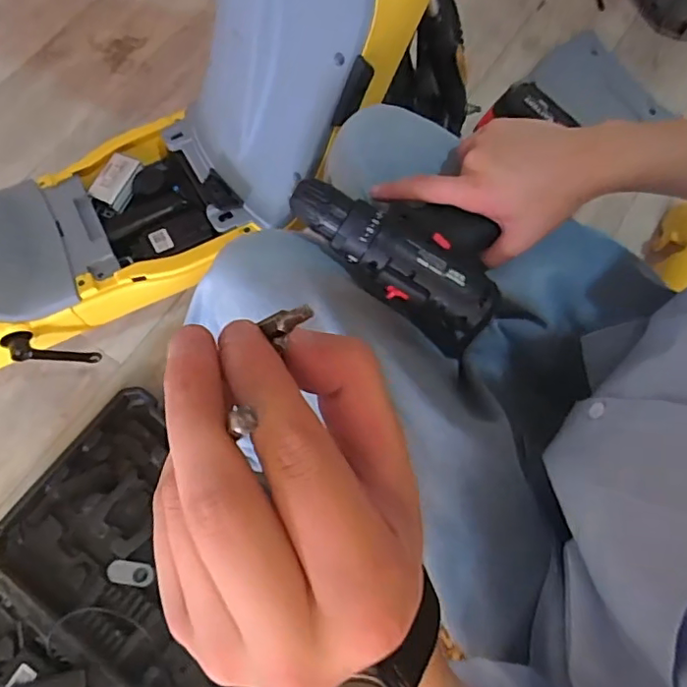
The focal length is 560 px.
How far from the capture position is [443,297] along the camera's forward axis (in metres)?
0.436

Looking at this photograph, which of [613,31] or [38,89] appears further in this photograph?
[613,31]

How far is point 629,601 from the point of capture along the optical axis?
29.0 cm

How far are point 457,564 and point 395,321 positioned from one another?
0.603 feet

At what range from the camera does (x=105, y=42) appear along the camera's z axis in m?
1.119

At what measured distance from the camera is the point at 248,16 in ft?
2.139

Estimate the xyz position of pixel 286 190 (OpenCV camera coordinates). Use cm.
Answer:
(-7.3, -19.6, 70.7)

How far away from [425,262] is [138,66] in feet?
3.338

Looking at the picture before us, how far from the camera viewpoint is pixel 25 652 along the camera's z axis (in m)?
0.764

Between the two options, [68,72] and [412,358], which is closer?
[412,358]

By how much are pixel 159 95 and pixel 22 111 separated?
10.68 inches

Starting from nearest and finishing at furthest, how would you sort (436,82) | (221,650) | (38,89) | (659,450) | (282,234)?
1. (221,650)
2. (659,450)
3. (282,234)
4. (436,82)
5. (38,89)

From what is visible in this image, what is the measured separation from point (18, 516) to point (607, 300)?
84.5 centimetres

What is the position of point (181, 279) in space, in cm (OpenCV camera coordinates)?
(-21.3, -8.5, 72.4)

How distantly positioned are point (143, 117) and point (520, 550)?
3.493 ft

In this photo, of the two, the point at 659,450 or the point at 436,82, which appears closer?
the point at 659,450

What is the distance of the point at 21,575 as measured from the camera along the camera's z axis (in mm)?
798

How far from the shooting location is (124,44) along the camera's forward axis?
113.5 cm

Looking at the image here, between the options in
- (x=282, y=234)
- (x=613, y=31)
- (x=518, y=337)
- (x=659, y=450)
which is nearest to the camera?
(x=659, y=450)

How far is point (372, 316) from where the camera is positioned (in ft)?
1.460

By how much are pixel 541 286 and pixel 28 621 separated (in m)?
0.810

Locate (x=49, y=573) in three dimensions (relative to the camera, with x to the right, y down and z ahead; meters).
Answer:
(-0.432, 0.337, 0.810)

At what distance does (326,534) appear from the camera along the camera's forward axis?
5.54 inches
